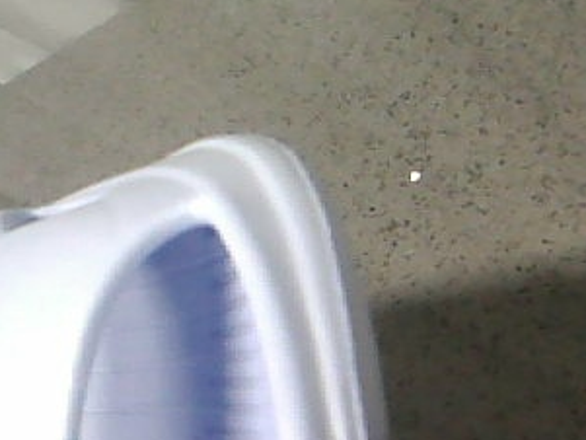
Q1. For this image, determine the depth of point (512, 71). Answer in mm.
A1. 385 millimeters

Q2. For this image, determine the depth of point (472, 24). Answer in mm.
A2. 417 millimeters

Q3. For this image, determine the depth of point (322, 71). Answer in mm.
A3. 488 millimeters

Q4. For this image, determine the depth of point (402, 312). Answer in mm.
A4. 368 millimeters

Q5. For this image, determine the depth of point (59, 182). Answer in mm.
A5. 662 millimeters

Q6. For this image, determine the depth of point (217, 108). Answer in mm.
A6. 550 millimeters

